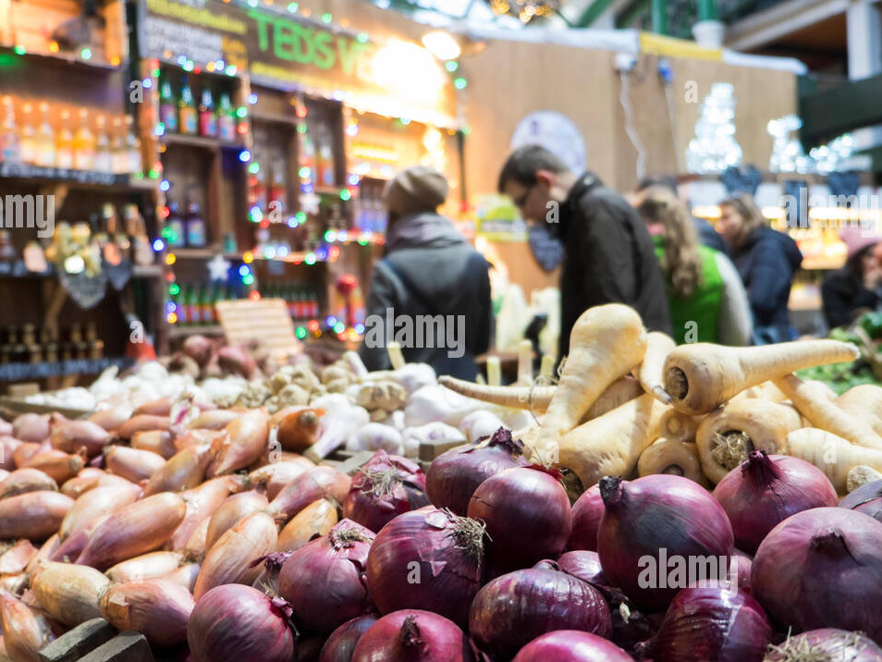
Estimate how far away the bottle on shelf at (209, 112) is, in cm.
532.8
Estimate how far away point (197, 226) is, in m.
5.332
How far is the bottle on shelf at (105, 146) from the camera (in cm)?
475.4
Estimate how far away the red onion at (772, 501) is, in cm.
99.3
